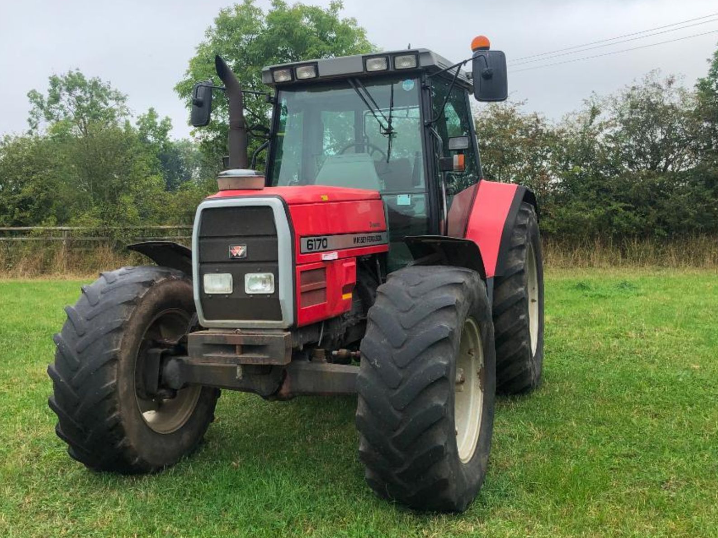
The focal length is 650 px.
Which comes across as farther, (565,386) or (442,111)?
(565,386)

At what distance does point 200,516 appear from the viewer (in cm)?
299

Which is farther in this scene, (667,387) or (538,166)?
(538,166)

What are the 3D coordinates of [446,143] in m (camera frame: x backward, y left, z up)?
(-4.35, -0.58, 0.85)

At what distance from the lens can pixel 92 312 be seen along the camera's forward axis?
3323mm

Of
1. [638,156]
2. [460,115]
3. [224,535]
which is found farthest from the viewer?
[638,156]

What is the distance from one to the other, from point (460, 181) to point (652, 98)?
12.0 m

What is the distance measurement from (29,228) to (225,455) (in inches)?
582

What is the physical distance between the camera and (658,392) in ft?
15.9

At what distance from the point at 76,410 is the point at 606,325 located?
5968 mm

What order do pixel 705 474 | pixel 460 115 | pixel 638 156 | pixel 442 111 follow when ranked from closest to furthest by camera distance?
1. pixel 705 474
2. pixel 442 111
3. pixel 460 115
4. pixel 638 156

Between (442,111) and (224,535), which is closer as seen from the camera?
(224,535)

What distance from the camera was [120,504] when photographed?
3.13 metres

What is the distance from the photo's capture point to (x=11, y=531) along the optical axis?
287cm

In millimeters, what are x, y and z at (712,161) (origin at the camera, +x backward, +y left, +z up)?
(-14218, -7697, 2360)

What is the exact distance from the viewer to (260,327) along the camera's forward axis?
3091mm

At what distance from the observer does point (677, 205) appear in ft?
46.2

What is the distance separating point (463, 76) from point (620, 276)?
883 centimetres

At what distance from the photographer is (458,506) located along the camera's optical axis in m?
2.90

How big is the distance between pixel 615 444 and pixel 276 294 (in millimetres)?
2212

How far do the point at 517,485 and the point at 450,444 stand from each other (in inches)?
26.7

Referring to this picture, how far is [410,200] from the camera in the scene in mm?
4107

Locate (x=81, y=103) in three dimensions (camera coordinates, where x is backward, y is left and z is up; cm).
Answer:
(-4868, 2114, 1264)
